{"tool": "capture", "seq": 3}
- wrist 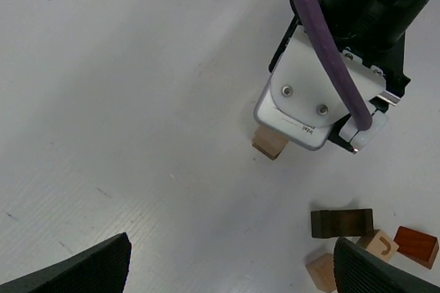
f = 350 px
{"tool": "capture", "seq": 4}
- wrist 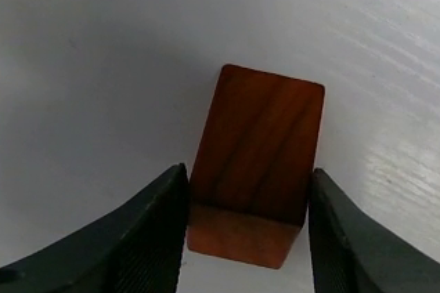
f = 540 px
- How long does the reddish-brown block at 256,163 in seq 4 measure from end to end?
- 5.5 centimetres
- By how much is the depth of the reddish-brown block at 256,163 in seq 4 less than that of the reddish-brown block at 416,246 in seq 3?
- 25.7 centimetres
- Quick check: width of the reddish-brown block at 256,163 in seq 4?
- 2.9 centimetres
